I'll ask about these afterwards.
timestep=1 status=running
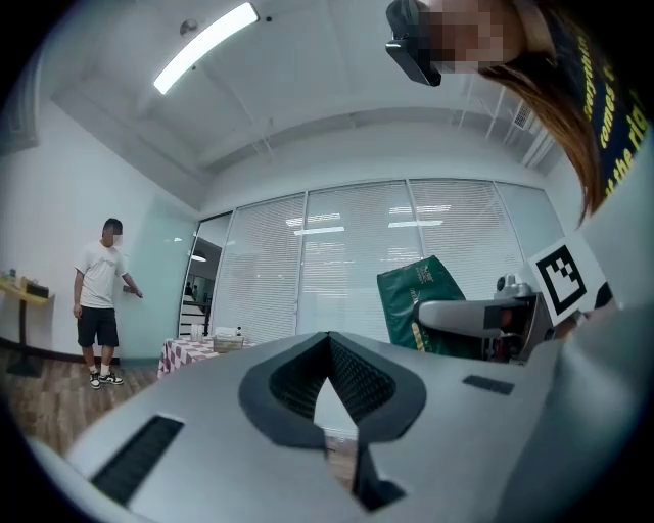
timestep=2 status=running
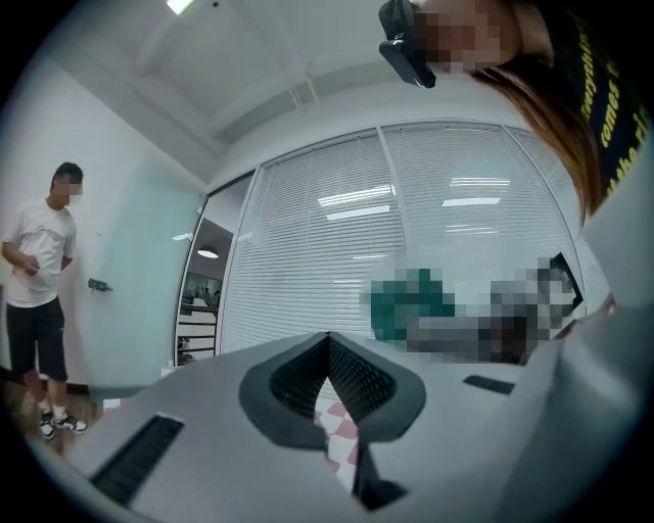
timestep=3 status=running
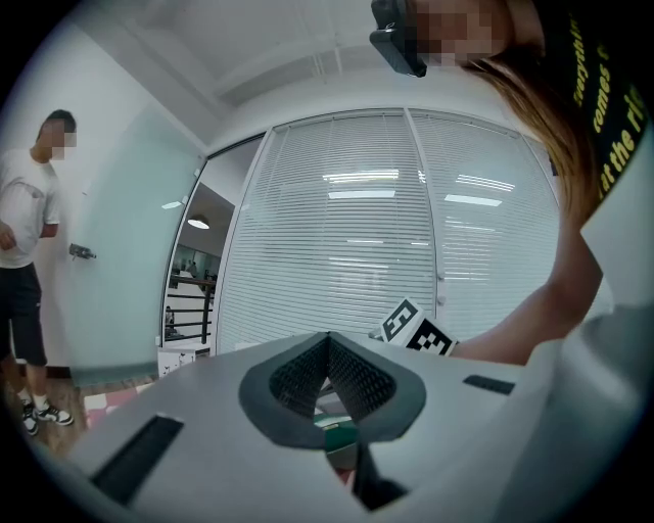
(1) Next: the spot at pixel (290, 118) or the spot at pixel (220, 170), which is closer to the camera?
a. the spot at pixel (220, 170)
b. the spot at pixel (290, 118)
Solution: b
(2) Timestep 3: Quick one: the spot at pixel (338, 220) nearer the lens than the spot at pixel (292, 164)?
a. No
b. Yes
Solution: b
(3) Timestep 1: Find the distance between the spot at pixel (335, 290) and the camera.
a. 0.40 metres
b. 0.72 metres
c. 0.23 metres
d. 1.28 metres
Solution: d
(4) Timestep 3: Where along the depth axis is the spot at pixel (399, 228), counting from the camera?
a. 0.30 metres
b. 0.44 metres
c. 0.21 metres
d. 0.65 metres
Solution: d
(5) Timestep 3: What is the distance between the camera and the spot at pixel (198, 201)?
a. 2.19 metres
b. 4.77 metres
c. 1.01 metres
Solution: a
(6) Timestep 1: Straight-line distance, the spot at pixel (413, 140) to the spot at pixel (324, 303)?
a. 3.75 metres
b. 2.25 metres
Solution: b
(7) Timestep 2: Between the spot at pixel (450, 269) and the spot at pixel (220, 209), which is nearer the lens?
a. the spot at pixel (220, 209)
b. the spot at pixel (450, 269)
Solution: b
